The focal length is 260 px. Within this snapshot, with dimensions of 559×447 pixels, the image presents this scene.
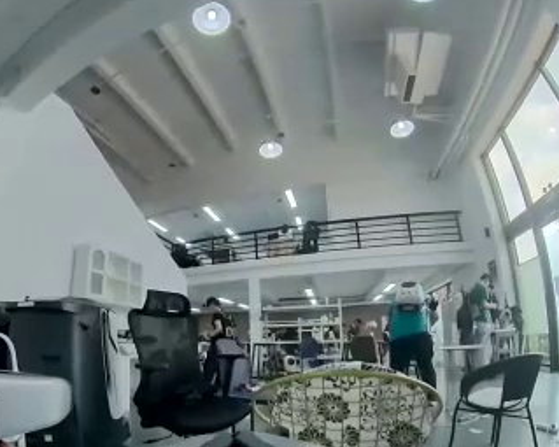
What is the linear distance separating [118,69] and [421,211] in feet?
22.631

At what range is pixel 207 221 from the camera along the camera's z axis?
683.8cm

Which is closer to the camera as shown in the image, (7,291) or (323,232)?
(7,291)

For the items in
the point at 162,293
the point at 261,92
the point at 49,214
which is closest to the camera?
the point at 162,293

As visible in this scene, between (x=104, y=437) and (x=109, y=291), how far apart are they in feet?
6.304

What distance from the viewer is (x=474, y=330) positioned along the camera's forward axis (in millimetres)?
3748

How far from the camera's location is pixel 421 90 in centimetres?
444.4

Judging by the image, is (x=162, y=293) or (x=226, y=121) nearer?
(x=162, y=293)

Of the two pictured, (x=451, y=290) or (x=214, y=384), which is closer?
(x=214, y=384)

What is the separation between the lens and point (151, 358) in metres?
1.239

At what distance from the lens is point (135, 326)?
4.281 ft

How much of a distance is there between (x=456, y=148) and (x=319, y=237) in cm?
349.3

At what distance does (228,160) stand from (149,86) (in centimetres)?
245.2

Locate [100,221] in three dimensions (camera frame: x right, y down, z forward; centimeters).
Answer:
(-223.0, -13.4, 295.5)

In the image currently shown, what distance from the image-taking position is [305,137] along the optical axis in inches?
255.04

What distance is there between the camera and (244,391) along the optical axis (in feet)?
4.922

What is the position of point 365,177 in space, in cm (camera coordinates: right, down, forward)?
(195.2, -107.8, 622.7)

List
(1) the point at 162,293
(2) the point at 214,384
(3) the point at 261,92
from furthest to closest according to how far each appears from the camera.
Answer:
(3) the point at 261,92 → (1) the point at 162,293 → (2) the point at 214,384

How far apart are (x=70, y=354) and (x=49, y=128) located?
2663mm

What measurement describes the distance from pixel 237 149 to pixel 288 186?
159.6 centimetres

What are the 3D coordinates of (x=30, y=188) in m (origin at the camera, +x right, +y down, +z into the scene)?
(-2.330, -0.510, 1.970)

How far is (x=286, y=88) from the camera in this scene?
215.51 inches

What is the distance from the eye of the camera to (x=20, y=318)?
1.003 metres
